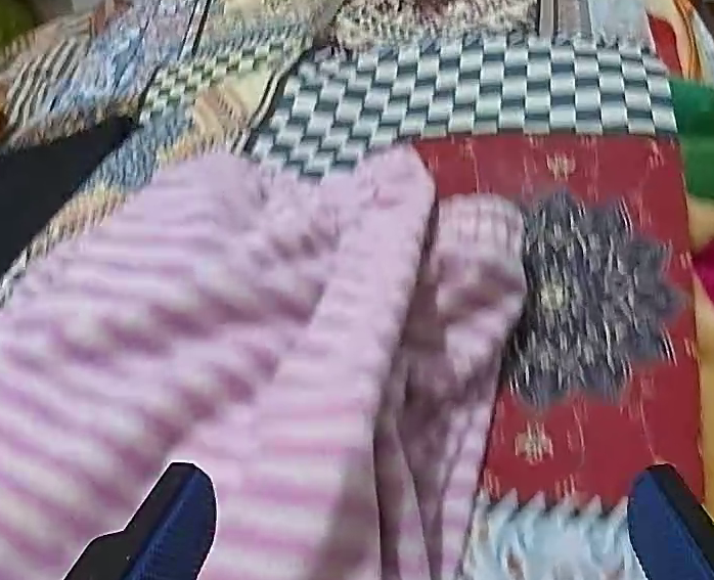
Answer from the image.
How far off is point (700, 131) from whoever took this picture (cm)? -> The range from the camera to point (700, 131) is 31.4 centimeters.
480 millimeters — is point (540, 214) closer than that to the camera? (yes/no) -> Yes
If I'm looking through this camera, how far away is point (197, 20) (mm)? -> Point (197, 20) lies at roughly 638 millimeters from the camera.
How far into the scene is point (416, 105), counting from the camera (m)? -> Seen from the camera, point (416, 105) lies at a depth of 0.382 meters.
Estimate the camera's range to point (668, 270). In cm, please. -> In camera coordinates, point (668, 270) has a depth of 26.5 centimeters.
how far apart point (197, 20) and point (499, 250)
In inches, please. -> The segment joining point (197, 20) and point (499, 250) has a length of 20.6 inches.
